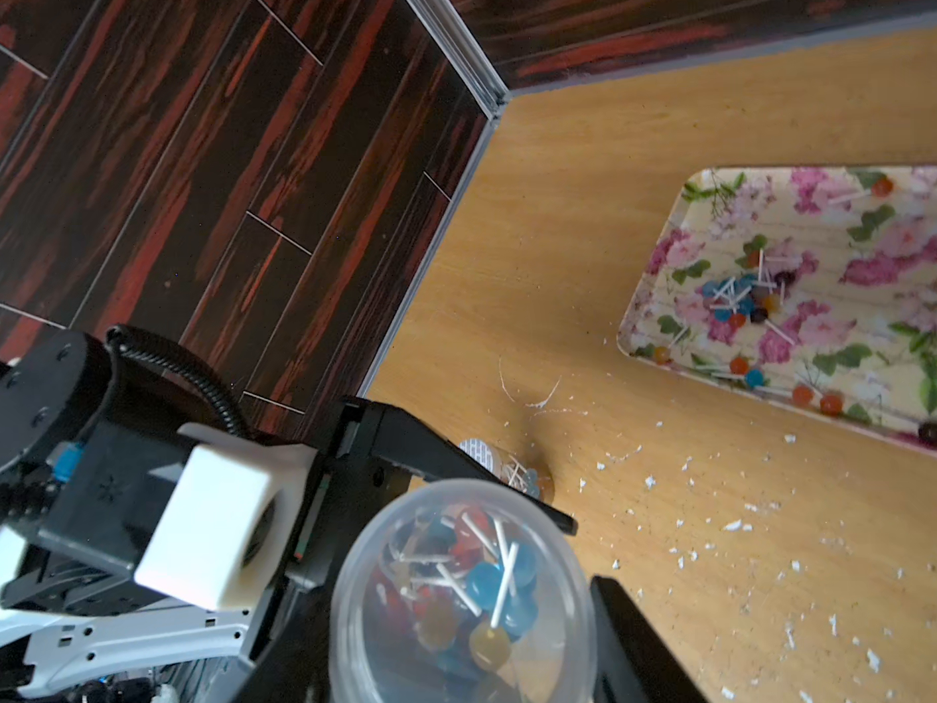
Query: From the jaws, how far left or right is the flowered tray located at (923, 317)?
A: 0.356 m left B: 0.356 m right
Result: B: 0.356 m right
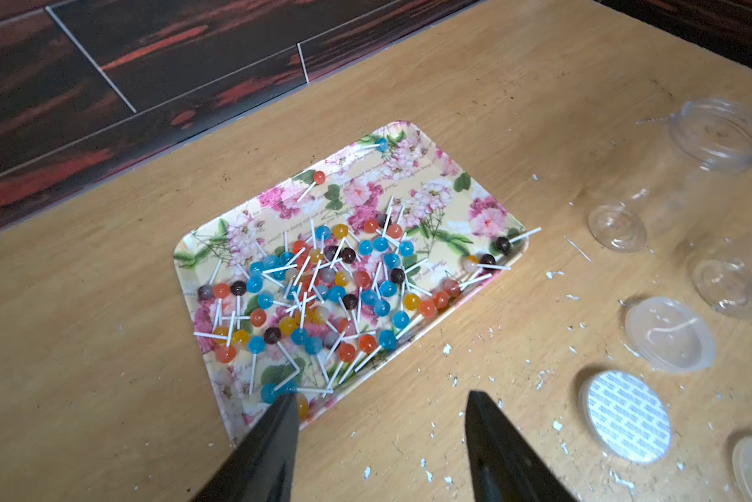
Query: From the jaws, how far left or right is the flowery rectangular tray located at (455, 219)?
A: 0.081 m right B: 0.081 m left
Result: A: 0.081 m right
